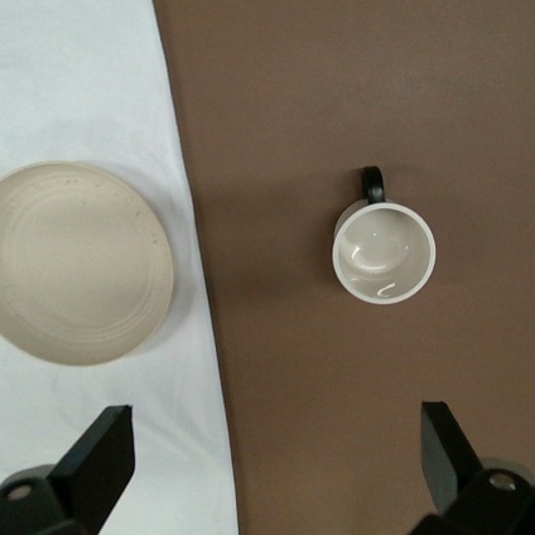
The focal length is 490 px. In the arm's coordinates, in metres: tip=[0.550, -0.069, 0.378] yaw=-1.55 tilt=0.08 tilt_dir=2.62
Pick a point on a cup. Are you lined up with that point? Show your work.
Cup: at (384, 250)
Going straight down, the gripper lands at: (310, 226)
Offset right in the picture ≈ 0.081 m
Offset up in the picture ≈ -0.027 m
Picture right, in the arm's axes = (cos(yaw), sin(yaw)) = (cos(-1.55), sin(-1.55)) = (0.021, -1.000)
Picture up, in the arm's axes = (-sin(yaw), cos(yaw)) = (1.000, 0.021)
Move = offset right · picture right + offset up · picture up = 0.081 · (0.021, -1.000) + (-0.027) · (1.000, 0.021) = (-0.025, -0.082) m
Target = tip + move = (0.550, -0.069) + (-0.025, -0.082) = (0.525, -0.151) m
Distance to move = √((-0.025)² + (-0.082)²) = 0.086 m
Lined up (within 0.02 m)? 0.086 ≥ 0.02, so no
